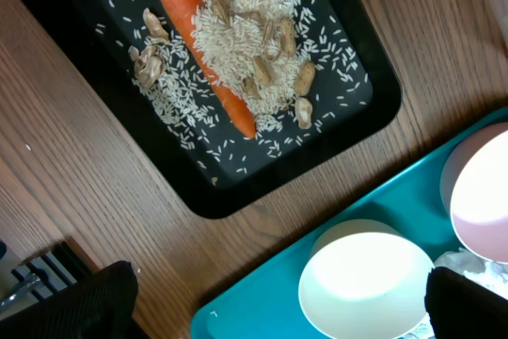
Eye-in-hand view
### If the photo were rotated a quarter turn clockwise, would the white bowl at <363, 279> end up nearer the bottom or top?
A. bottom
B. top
A

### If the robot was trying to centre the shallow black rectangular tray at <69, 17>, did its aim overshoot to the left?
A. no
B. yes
A

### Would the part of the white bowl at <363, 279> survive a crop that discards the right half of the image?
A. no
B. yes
A

